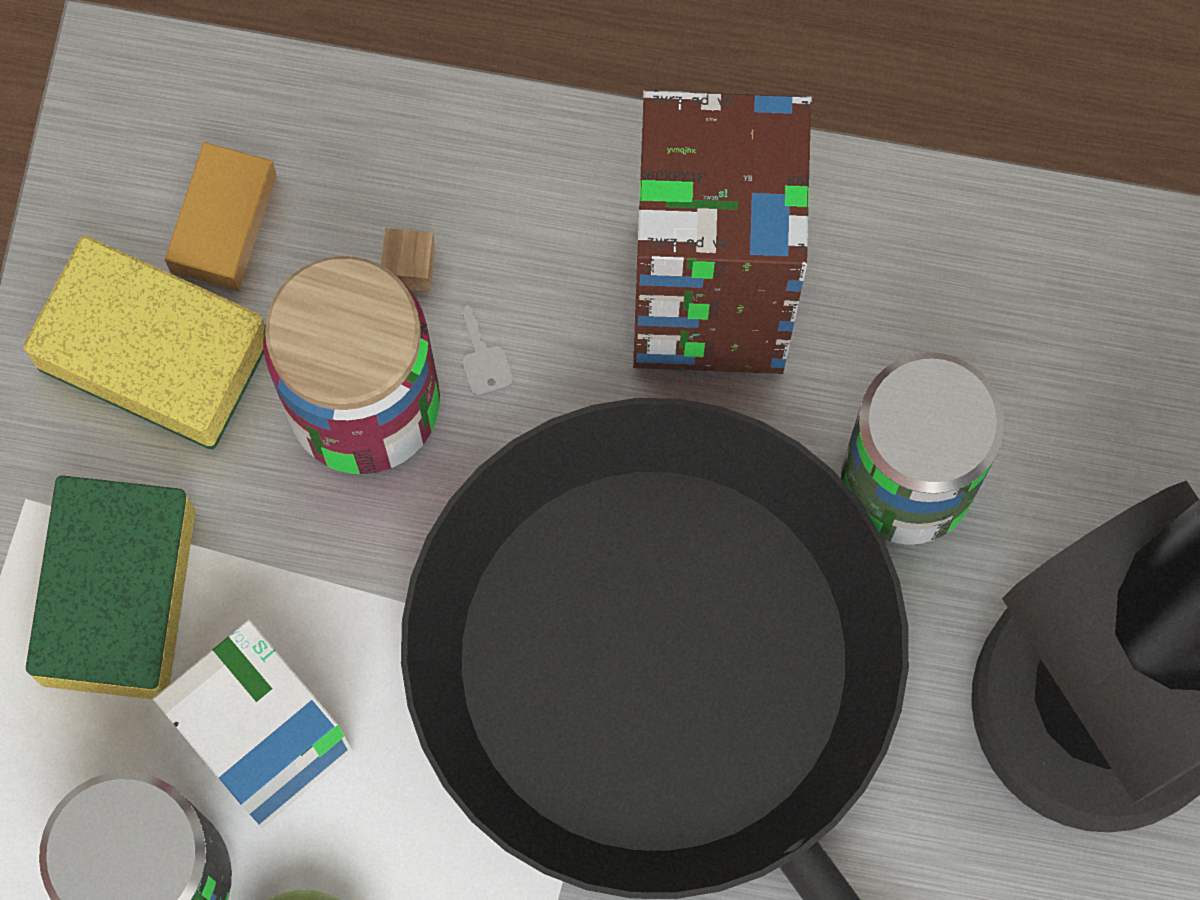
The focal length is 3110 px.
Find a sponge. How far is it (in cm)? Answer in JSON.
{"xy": [147, 342], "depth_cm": 150.7}
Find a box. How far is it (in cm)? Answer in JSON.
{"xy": [721, 230], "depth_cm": 136.8}
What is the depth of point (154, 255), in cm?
156.0
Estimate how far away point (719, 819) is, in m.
1.489
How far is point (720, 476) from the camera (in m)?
1.524
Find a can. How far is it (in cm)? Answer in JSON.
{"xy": [923, 445], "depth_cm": 141.1}
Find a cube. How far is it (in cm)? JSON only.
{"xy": [410, 257], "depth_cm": 153.5}
